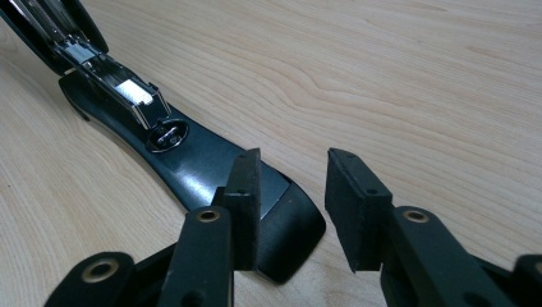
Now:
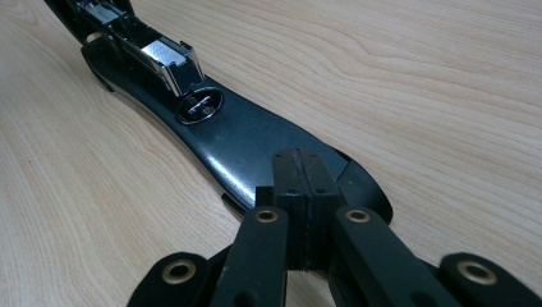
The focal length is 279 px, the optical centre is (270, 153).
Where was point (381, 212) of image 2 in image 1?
[315, 228]
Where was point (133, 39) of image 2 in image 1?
[107, 77]
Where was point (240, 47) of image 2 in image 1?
[208, 80]
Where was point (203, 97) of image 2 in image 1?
[171, 128]
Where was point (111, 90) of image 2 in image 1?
[88, 119]
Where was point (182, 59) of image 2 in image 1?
[149, 98]
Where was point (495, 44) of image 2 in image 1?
[420, 81]
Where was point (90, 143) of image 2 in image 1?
[67, 168]
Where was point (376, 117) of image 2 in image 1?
[320, 144]
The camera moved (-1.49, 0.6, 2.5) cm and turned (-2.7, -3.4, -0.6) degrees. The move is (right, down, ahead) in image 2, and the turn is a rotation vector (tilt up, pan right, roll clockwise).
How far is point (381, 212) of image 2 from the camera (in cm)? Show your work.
Same point in image 1: (315, 228)
Lens distortion: small
Without the rotation = (315, 228) rotated by (2.7, 3.4, 0.6) degrees = (331, 215)
Shift in x = 331 − 381 = -50 px
Pixels from centre = 331 − 270 = 61 px
Depth = (focal length × move right − pixels from centre × move ahead) / shift = (279 × (-1.49) − 61 × 2.5) / (-50) = (-415.71 − 152.5) / (-50) = -568.21 / (-50) = 11.4 cm
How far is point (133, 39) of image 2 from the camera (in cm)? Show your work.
Same point in image 1: (107, 77)
Lens distortion: small
Without the rotation = (107, 77) rotated by (2.7, 3.4, 0.6) degrees = (127, 64)
Shift in y = 64 − 39 = 25 px
Pixels from centre = 64 − 153 = -89 px
Depth = (focal length × move down − pixels from centre × move ahead) / shift = (279 × 0.6 − (-89) × 2.5) / 25 = (167.4 − (-222.5)) / 25 = 389.9 / 25 = 15.6 cm
